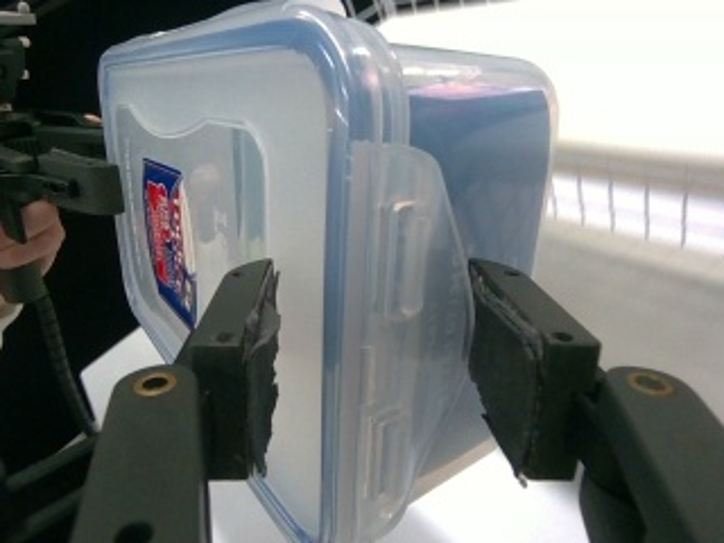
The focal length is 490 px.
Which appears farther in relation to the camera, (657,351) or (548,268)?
(548,268)

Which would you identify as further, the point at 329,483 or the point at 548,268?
the point at 548,268

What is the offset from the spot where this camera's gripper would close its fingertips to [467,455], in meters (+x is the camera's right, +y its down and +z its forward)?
(0.028, 0.044, 0.028)

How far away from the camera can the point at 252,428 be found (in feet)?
0.241

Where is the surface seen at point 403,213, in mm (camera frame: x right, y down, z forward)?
(7, -10, 88)

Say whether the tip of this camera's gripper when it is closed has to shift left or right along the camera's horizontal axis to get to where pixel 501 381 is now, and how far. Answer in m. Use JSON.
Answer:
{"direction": "right", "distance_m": 0.023}

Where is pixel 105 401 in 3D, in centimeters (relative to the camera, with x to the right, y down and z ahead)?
(-27.9, 14.2, 51.3)

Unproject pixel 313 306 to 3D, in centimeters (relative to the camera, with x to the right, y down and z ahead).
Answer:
(-1.0, 0.7, 9.5)

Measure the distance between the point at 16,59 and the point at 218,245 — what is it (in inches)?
7.97

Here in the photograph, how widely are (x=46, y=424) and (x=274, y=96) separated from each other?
1429 millimetres

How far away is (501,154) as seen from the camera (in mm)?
105

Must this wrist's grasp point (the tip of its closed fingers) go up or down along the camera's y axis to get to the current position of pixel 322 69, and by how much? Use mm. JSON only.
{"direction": "up", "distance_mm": 43}

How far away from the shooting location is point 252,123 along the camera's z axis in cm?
11.1

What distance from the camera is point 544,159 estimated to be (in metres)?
0.119

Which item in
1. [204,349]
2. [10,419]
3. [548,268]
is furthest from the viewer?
[10,419]

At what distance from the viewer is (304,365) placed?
0.327ft

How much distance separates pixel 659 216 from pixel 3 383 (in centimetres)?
132.3

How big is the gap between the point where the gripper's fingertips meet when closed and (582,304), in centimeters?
30.0

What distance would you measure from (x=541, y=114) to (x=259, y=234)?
7.0 cm

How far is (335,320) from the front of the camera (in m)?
0.088

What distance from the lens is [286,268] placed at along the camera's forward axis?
0.345ft

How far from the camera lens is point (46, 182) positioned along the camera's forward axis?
21.3 centimetres

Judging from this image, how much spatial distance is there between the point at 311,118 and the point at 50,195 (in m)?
0.187

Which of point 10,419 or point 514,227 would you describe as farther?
point 10,419

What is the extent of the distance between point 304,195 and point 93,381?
1.844 feet

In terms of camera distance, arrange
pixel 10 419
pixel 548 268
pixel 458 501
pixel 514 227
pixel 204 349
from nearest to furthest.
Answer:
pixel 204 349 → pixel 514 227 → pixel 458 501 → pixel 548 268 → pixel 10 419

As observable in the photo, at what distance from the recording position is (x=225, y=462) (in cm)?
7.3
